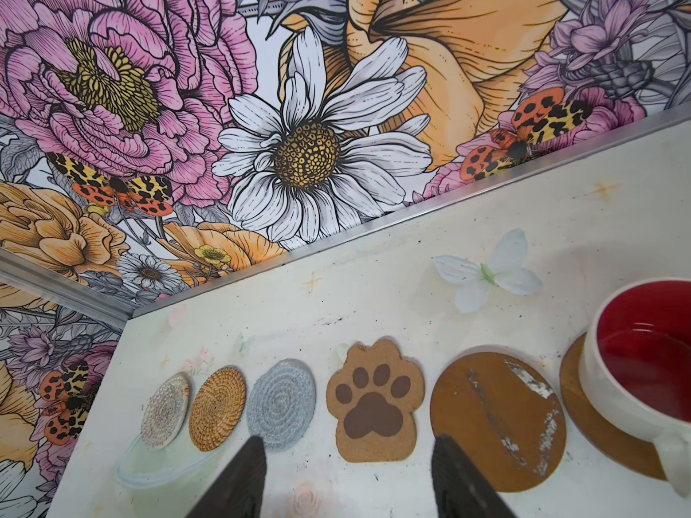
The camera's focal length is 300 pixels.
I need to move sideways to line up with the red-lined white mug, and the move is 25 centimetres to the right.
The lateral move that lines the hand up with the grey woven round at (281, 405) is 8 centimetres to the left.
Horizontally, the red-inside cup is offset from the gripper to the right.
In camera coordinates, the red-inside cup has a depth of 22 centimetres.
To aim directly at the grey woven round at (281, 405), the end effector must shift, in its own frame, down.
